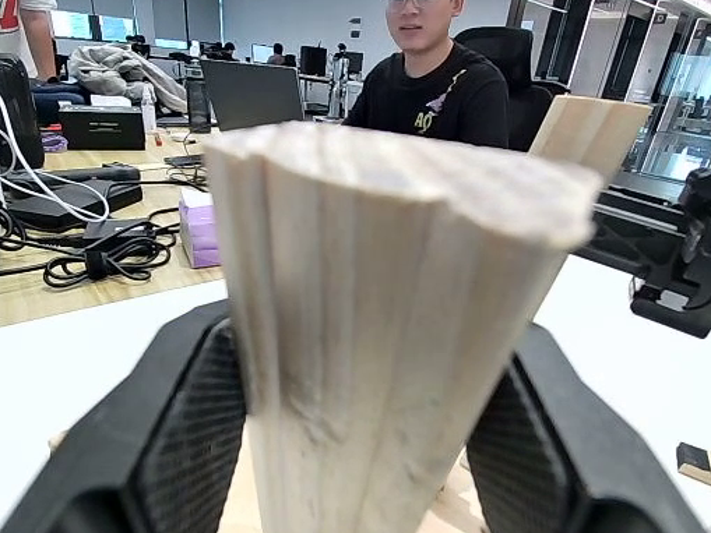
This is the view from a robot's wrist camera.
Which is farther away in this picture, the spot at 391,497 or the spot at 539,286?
The spot at 391,497.
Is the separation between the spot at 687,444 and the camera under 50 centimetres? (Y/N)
Y.
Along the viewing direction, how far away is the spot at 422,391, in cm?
6.2 centimetres.
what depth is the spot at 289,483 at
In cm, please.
8.4 centimetres.
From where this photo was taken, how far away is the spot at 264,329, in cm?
6.7 centimetres.
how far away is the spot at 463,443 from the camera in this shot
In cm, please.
6.9 centimetres.
